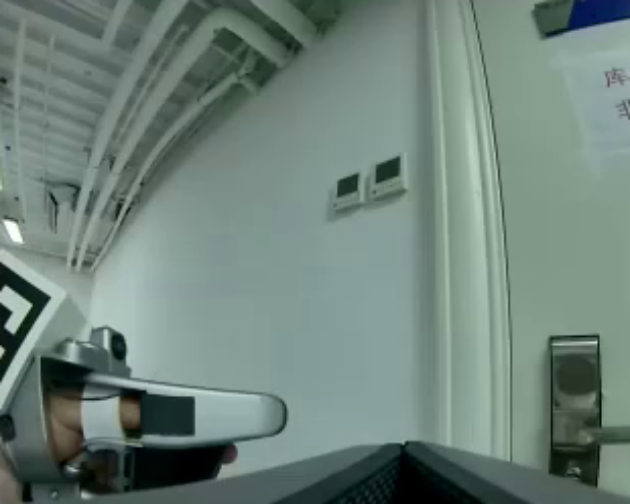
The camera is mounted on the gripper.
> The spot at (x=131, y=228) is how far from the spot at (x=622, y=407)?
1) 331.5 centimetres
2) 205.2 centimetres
1
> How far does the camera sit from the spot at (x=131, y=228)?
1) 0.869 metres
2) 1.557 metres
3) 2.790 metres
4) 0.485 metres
3
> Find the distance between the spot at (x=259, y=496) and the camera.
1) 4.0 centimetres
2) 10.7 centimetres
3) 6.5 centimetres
3
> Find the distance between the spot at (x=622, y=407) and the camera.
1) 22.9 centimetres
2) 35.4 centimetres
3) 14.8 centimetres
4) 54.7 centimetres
1
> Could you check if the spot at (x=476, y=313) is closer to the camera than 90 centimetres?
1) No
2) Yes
2
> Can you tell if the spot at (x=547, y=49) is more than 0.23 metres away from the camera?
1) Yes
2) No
1
